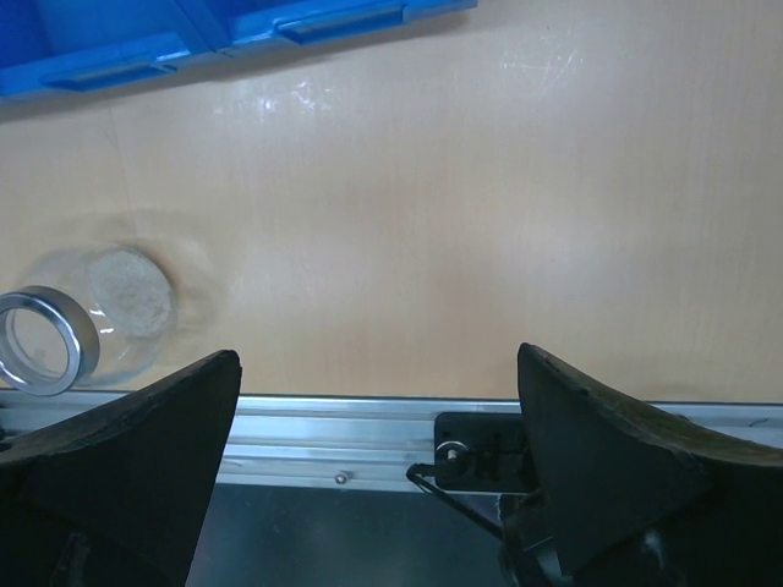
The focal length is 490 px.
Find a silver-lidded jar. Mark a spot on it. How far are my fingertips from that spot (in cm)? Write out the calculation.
Where the fingertips would meet: at (377, 359), depth ≈ 14.9 cm
Silver-lidded jar: at (88, 318), depth ≈ 29.5 cm
Ahead = object depth - fingertip depth = 29.5 - 14.9 = 14.6 cm
Right of the fingertips ≈ -18.3 cm
Down from the fingertips ≈ -0.6 cm
Total distance = √(ahead² + right² + down²) = √(14.6² + (-18.3)² + (-0.6)²) = 23.4 cm
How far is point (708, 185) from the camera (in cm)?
31.7
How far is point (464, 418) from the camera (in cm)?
38.8
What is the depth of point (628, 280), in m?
0.34
